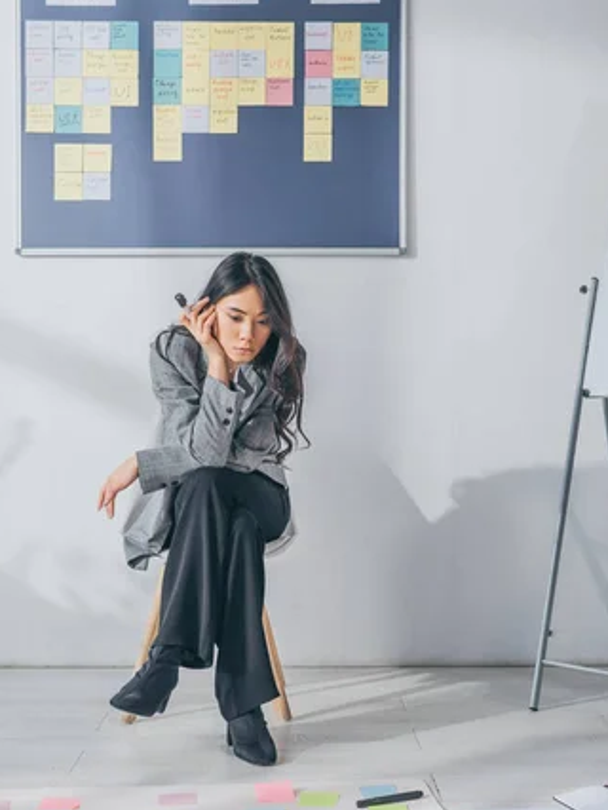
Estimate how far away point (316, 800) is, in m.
2.050
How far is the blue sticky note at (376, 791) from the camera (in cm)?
209.8
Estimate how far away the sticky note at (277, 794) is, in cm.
209.4
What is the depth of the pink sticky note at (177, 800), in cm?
205.9
